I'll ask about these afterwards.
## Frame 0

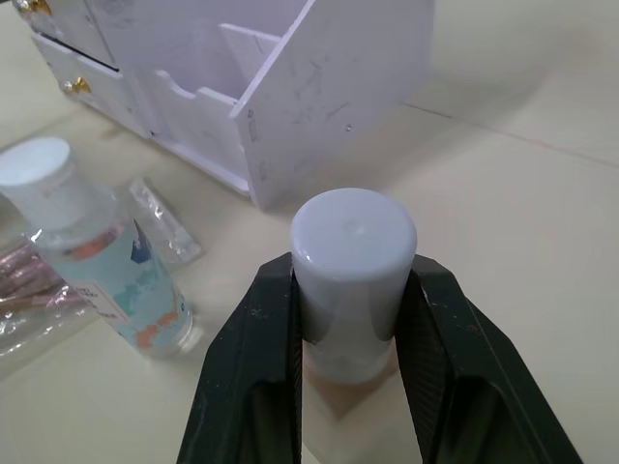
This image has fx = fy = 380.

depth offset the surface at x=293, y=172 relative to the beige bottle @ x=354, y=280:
0.150 m.
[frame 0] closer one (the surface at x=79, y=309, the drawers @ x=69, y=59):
The surface at x=79, y=309.
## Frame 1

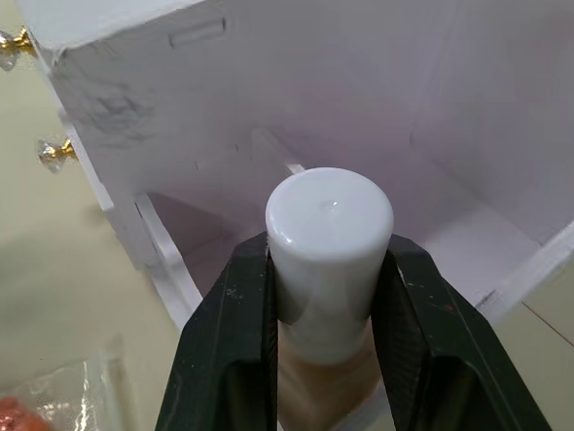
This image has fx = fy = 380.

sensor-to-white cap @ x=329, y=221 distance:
0.073 m.
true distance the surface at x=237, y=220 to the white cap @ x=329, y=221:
0.114 m.
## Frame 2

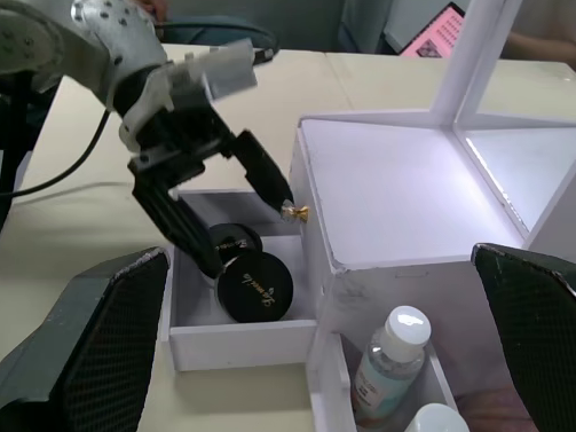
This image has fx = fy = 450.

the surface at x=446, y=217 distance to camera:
0.271 m.
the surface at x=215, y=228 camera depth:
0.345 m.
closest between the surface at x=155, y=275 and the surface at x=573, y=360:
The surface at x=573, y=360.
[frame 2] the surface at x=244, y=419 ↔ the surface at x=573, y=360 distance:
0.246 m.
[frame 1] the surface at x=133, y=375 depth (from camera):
0.149 m.
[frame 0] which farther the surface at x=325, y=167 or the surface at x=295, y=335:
The surface at x=325, y=167.
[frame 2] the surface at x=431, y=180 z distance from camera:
0.299 m.
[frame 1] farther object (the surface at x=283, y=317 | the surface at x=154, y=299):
The surface at x=154, y=299.
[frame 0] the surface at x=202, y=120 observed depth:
0.208 m.
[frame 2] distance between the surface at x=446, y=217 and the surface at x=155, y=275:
0.217 m.
